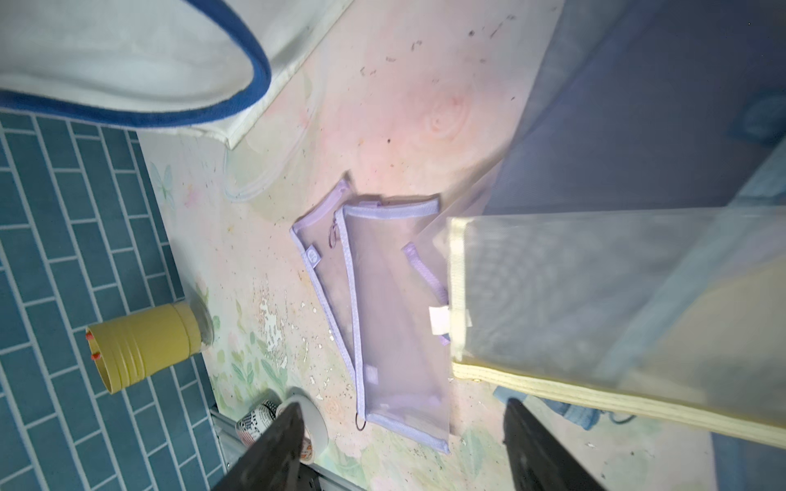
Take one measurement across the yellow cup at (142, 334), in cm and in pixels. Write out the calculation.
Actual size ~ 10.4 cm
Opposite edges: (133, 314), (158, 370)
Apparent size = sqrt((158 - 133)**2 + (370 - 314)**2) = 61 px
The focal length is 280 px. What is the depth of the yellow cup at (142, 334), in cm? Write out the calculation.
Distance from the camera = focal length * actual size / apparent size = 280 * 10.4 / 61 = 47.7 cm
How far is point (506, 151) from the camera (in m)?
0.198
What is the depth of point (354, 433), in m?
0.368
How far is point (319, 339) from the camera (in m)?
0.369
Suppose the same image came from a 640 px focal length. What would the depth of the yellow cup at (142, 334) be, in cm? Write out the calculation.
Distance from the camera = focal length * actual size / apparent size = 640 * 10.4 / 61 = 109.1 cm
